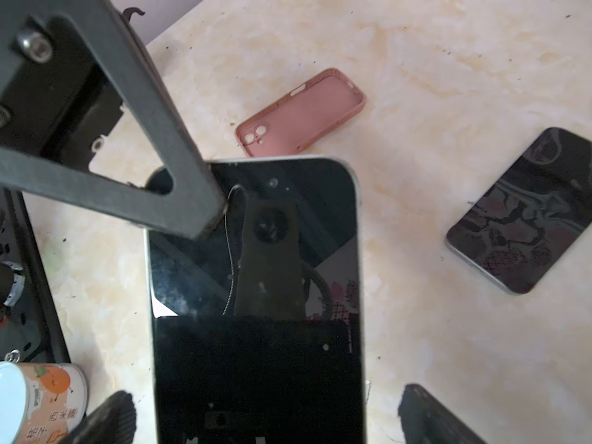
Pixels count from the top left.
- Operator question: is the pink case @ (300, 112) on the right of the gripper?
Options: No | Yes
- Yes
- Along the approach axis only, how far from the fingertips to the pink case?
Options: 0.315 m | 0.140 m | 0.210 m | 0.093 m
- 0.315 m
